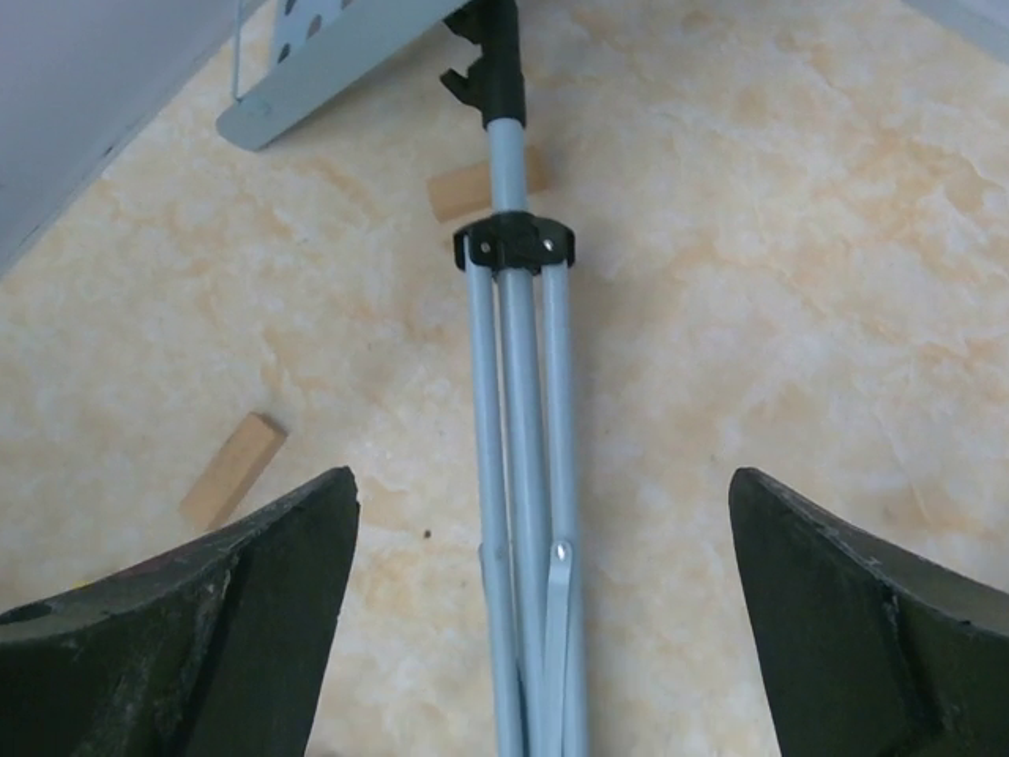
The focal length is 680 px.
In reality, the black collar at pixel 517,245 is 3 centimetres wide.
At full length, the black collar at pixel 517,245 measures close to 6 centimetres.
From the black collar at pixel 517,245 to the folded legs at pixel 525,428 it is 9 centimetres.
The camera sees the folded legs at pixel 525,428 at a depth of 35 centimetres.
